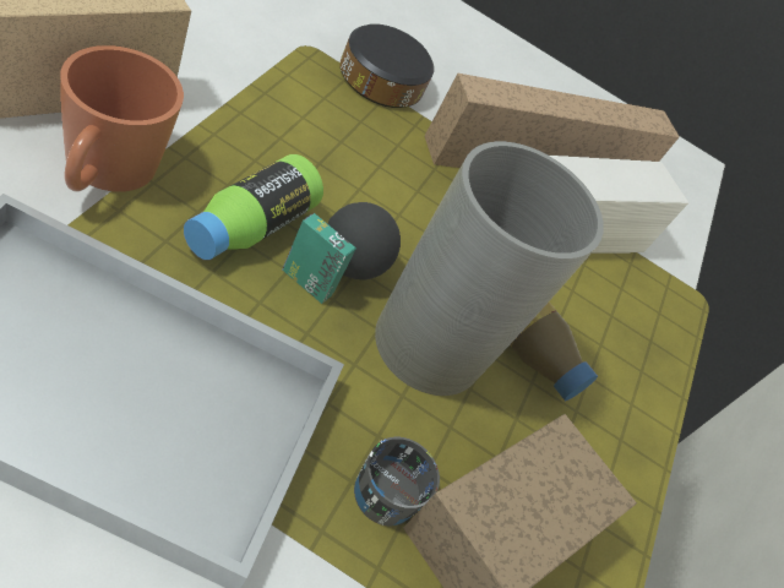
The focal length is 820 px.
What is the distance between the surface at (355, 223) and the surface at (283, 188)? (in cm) 6
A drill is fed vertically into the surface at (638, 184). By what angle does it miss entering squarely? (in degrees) 0
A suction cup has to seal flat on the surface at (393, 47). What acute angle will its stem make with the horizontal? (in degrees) 90
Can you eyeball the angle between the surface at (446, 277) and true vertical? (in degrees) 1
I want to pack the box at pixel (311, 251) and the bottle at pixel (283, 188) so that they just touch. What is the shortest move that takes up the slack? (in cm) 2
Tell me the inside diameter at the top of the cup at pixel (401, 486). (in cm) 4
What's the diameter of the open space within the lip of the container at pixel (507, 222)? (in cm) 9
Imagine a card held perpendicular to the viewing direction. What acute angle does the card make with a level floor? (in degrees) 44
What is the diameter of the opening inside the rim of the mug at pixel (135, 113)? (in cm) 7
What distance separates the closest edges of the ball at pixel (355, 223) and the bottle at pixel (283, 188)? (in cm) 2
